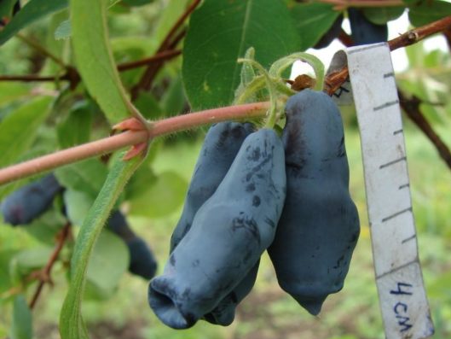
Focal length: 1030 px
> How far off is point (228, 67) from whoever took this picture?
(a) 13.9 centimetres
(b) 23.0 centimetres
b
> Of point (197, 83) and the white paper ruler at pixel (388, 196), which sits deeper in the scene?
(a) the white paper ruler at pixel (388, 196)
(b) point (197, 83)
b
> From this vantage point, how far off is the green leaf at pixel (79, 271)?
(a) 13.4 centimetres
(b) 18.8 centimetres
b
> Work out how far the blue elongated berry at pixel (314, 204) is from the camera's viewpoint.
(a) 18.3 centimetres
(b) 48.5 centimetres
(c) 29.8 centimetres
a
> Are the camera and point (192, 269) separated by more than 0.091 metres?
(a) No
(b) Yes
b
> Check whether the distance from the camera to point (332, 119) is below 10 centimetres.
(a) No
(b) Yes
a
